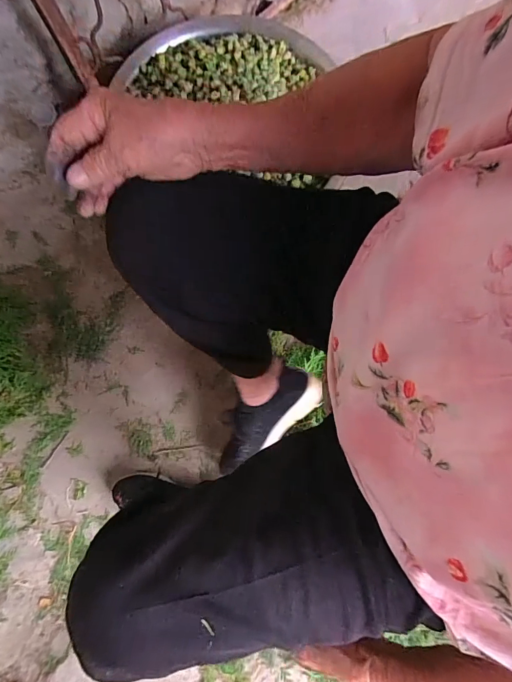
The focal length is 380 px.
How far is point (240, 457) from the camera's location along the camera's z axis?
2.073 feet

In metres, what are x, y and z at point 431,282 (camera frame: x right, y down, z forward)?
(0.100, -0.032, 0.218)

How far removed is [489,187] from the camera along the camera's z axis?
8.57 inches

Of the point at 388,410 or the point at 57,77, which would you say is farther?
the point at 57,77

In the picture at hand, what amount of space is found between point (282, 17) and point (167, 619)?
1.162 metres

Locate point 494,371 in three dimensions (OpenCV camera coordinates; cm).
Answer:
(12.8, 1.7, 20.3)

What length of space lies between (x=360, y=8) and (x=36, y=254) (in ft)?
3.024

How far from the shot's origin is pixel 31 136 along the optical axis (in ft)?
2.582

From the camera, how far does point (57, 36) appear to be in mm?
645

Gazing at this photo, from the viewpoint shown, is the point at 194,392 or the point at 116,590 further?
the point at 194,392

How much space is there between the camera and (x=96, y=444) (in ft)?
2.372

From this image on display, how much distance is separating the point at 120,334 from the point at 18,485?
340 mm

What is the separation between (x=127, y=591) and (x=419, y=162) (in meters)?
0.369

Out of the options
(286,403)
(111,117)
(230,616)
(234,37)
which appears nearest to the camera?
(230,616)

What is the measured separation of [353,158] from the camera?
0.325 m

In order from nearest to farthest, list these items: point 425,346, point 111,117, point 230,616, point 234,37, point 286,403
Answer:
point 425,346, point 230,616, point 111,117, point 286,403, point 234,37

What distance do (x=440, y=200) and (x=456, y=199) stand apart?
0.044 ft

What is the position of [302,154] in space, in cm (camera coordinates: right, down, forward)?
(3.8, -15.1, 31.8)

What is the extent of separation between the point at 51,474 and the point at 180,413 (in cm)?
26.4

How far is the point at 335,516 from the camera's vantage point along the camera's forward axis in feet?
0.989

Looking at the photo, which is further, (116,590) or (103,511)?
(103,511)

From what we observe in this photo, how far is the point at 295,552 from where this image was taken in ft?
0.926

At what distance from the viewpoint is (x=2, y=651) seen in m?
0.659
